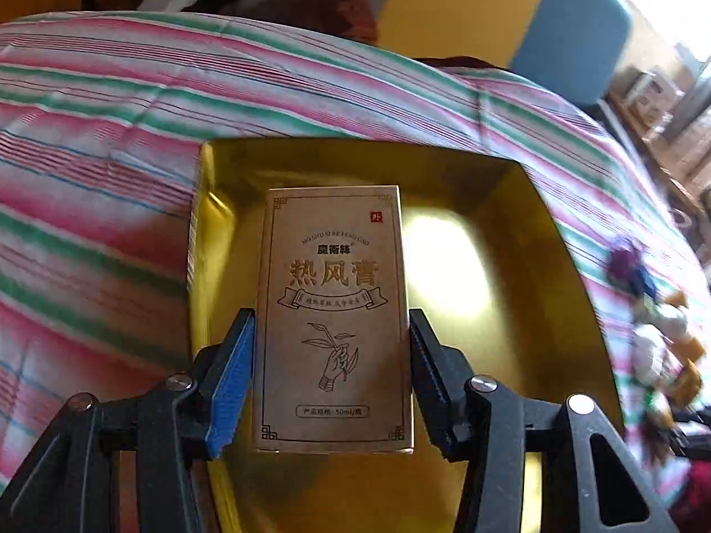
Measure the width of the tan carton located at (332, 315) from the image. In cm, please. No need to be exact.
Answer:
5 centimeters
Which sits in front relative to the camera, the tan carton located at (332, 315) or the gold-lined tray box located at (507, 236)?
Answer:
the tan carton
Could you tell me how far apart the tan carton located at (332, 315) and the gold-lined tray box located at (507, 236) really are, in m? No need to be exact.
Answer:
0.24 meters
